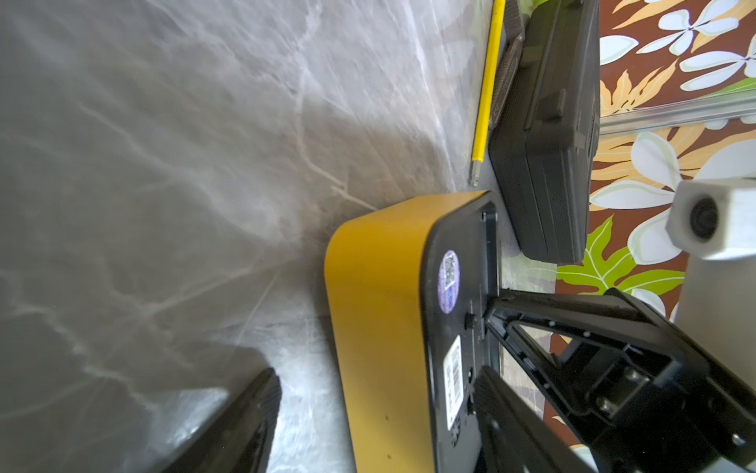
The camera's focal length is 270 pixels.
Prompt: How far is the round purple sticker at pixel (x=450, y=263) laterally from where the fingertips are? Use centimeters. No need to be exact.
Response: For the round purple sticker at pixel (x=450, y=263): 3 centimeters to the right.

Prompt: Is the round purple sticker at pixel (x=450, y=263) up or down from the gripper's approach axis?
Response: For pointing at the round purple sticker at pixel (x=450, y=263), the required vertical shift in the end effector's frame is up.

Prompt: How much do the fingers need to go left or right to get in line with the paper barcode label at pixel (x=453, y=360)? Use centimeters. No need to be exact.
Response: I'd say 3 centimeters to the right.

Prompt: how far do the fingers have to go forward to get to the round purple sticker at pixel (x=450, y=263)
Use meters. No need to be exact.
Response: 0.02 meters ahead.

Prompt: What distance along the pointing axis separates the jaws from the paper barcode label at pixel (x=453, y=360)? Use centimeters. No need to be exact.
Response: 1 centimeter more.

